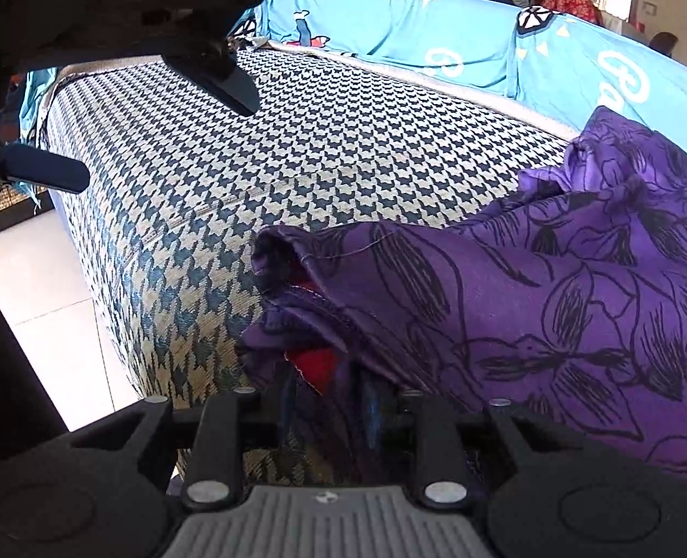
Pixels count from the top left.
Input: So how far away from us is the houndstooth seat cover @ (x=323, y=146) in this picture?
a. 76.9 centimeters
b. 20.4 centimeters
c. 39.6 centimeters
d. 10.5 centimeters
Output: c. 39.6 centimeters
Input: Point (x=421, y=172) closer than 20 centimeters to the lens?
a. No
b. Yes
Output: a. No
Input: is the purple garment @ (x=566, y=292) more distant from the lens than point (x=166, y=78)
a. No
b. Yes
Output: a. No
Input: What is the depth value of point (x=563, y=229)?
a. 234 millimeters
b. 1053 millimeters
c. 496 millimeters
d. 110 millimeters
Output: a. 234 millimeters
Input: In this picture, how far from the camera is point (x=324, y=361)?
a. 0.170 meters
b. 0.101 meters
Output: a. 0.170 meters
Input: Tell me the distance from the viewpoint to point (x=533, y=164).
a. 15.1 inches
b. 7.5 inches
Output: a. 15.1 inches
